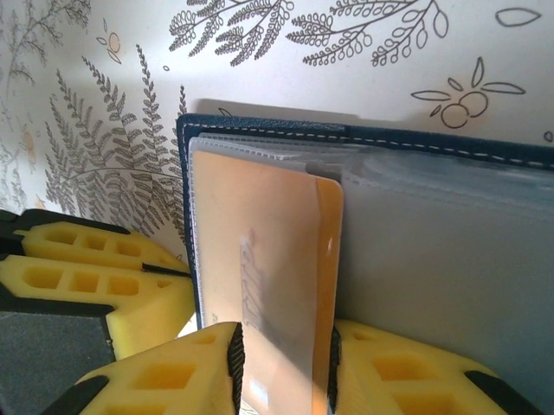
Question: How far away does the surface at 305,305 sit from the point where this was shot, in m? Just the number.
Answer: 0.084

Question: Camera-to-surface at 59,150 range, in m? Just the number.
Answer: 0.189

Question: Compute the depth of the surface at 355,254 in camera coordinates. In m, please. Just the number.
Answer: 0.079

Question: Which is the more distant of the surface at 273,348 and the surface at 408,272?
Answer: surface at 273,348

